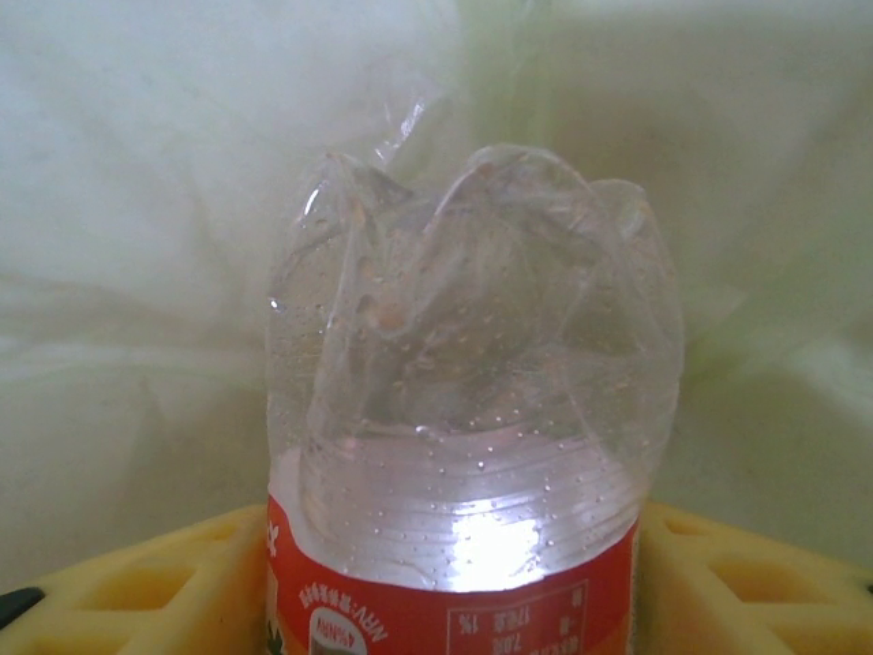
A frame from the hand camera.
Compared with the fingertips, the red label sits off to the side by 0.6 in to the left.
